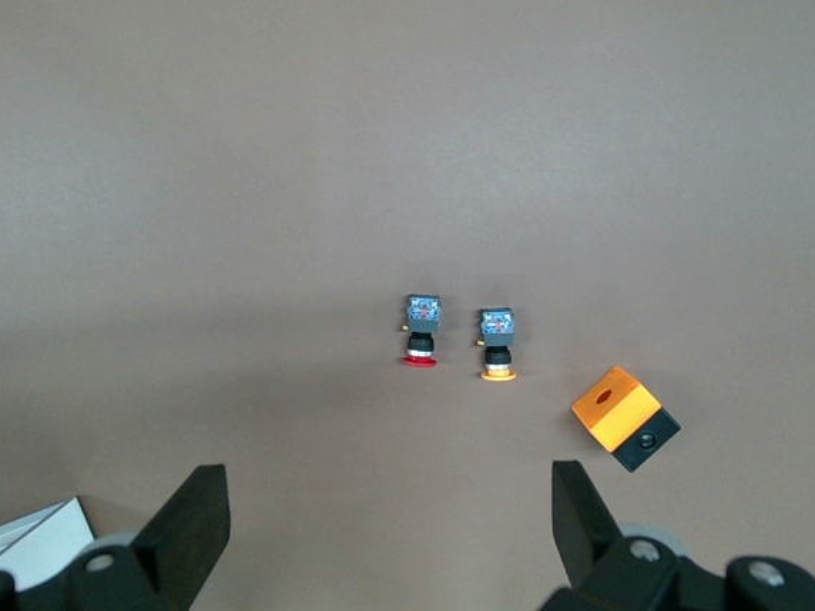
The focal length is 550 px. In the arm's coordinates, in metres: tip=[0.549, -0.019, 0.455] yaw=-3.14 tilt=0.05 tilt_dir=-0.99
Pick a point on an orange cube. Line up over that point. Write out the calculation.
Orange cube: pixel (621, 416)
Where the gripper would land: (424, 297)
Gap right in the picture ≈ 0.198 m
Gap up in the picture ≈ -0.117 m
Picture right, in the arm's axes = (cos(yaw), sin(yaw)) = (cos(-3.14), sin(-3.14)) = (-1.000, -0.002)
Picture up, in the arm's axes = (-sin(yaw), cos(yaw)) = (0.002, -1.000)
Move = gap right × picture right + gap up × picture up = 0.198 × (-1.000, -0.002) + (-0.117) × (0.002, -1.000) = (-0.198, 0.117) m
New position = tip + move = (0.549, -0.019) + (-0.198, 0.117) = (0.351, 0.098) m
Distance to move = √((-0.198)² + 0.117²) = 0.230 m
Lined up to begin with (within 0.02 m)? 0.230 ≥ 0.02, so no
